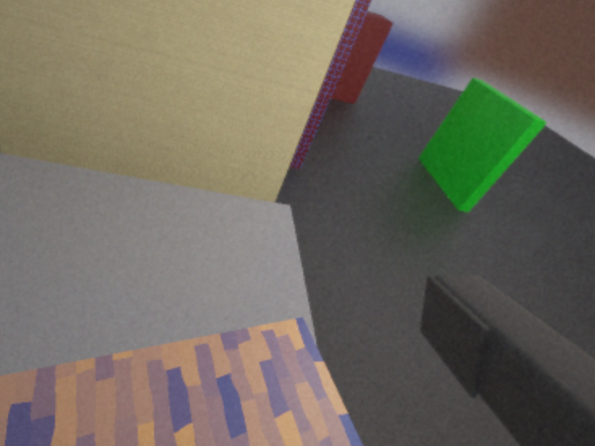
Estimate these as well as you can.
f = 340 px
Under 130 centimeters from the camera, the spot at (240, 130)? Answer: yes
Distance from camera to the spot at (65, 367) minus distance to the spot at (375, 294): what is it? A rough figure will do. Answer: roughly -117 centimeters
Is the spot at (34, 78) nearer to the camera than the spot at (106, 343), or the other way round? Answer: the spot at (106, 343)
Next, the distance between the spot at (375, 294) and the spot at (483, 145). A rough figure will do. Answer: roughly 129 centimeters
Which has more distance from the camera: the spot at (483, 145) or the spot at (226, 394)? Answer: the spot at (483, 145)
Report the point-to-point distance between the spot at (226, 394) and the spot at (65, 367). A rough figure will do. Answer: roughly 16 centimeters
